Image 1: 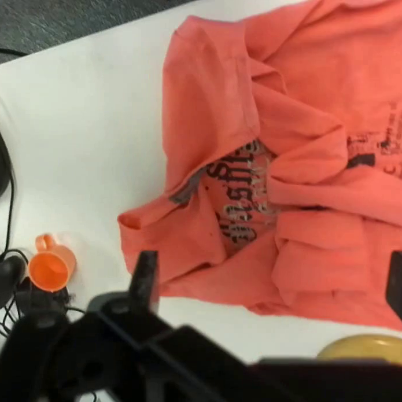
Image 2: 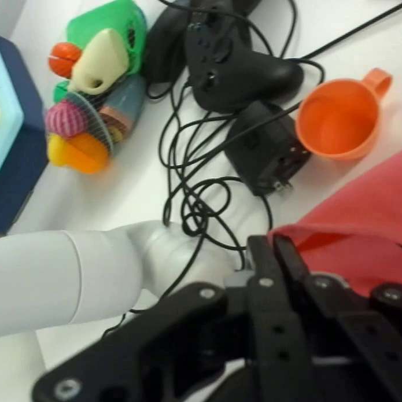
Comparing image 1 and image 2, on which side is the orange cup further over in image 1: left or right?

left

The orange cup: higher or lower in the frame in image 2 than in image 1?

higher

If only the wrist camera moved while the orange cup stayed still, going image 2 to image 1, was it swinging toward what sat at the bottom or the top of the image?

the top

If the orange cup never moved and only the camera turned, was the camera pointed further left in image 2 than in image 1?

yes

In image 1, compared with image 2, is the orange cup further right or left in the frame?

left

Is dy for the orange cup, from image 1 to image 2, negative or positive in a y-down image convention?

negative

